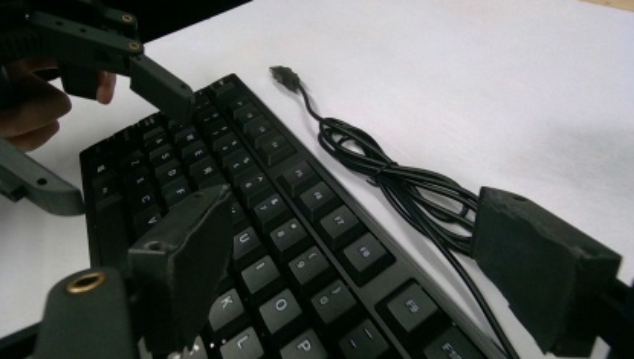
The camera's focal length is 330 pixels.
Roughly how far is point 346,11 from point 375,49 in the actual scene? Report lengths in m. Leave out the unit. 0.088
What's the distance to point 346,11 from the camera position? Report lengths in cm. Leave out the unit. 34.5
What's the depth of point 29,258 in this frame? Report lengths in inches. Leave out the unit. 7.8
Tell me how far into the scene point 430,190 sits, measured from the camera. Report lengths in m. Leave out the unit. 0.167
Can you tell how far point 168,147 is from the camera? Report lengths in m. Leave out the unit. 0.216
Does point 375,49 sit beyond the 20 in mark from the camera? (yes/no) no
